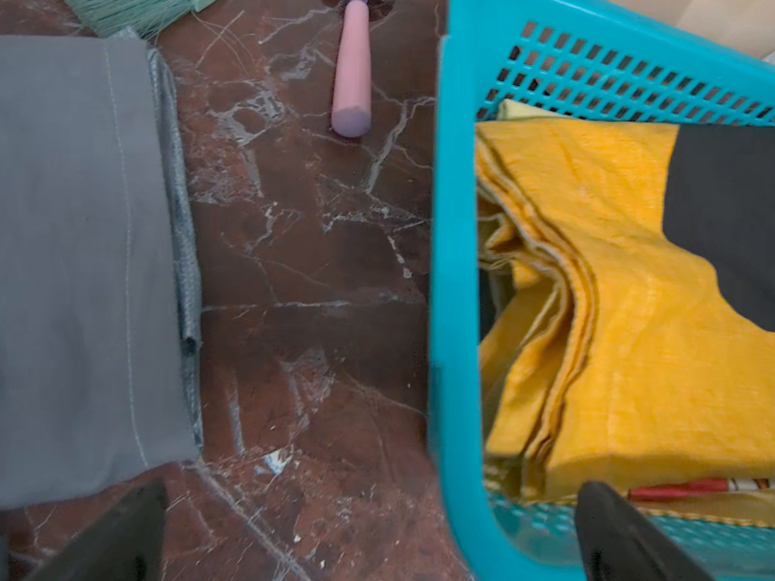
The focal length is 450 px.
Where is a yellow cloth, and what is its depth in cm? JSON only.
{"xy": [599, 401], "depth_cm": 21.0}
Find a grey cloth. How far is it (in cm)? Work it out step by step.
Pixel: (60, 403)
Opposite edges: (56, 499), (61, 38)
Size in the image = sqrt((61 - 56)^2 + (499 - 38)^2) = 461 px
Actual size: about 20.5 cm
Depth = focal length * actual size / size in the image = 450 * 20.5 / 461 = 20.0 cm
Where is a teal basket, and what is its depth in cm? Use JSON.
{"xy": [541, 45], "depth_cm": 25.0}
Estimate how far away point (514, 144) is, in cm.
25.3
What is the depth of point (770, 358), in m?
0.251
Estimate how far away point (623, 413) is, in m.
0.214
